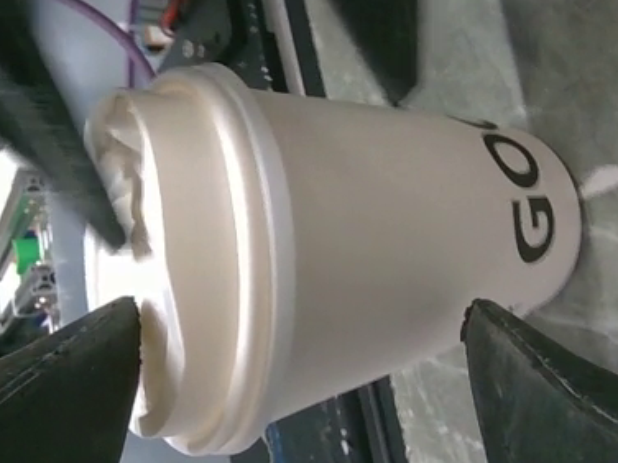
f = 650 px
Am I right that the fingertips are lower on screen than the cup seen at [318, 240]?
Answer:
yes
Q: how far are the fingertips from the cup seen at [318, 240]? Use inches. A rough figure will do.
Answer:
1 in
